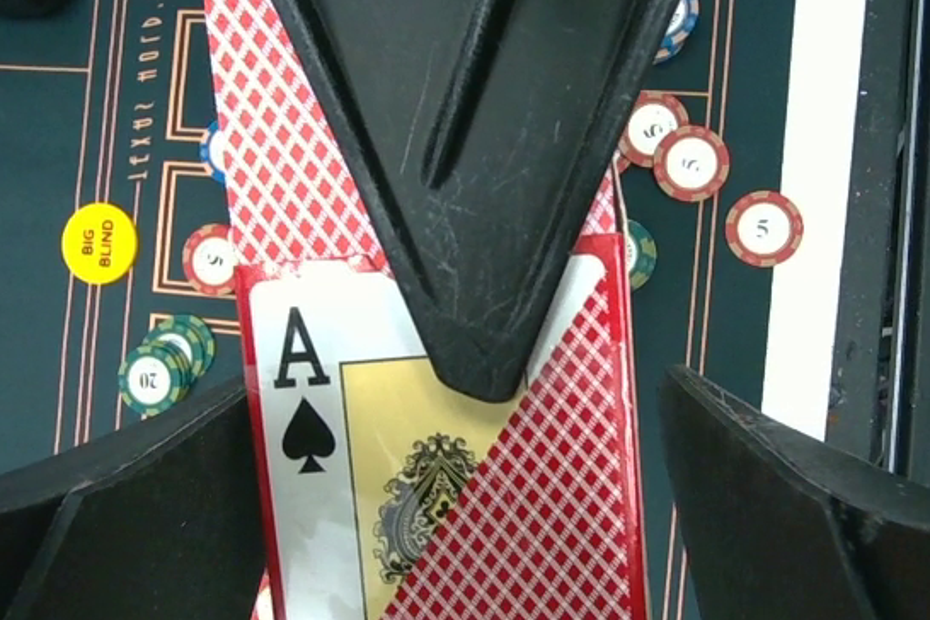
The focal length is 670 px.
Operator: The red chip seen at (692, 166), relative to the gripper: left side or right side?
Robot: right
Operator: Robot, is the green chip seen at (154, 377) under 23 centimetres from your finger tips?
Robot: no
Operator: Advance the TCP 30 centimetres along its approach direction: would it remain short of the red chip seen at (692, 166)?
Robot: no
